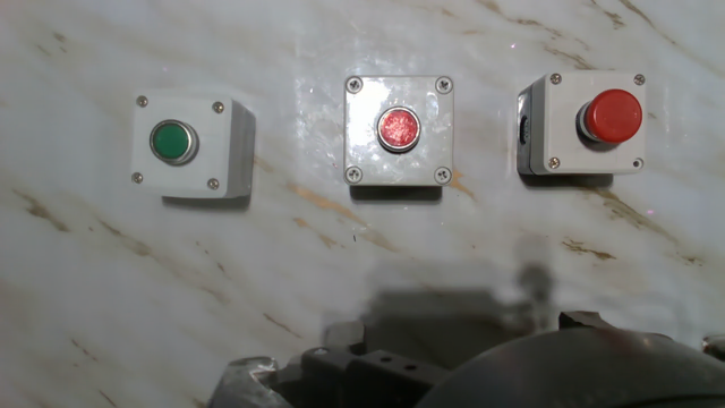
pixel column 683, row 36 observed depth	42.3 cm
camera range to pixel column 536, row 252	42.8 cm
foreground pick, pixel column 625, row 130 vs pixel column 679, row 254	pixel column 625, row 130
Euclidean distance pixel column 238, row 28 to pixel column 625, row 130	30.4 cm
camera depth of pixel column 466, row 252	42.8 cm
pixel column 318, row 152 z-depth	42.6 cm
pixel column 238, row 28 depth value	42.4 cm
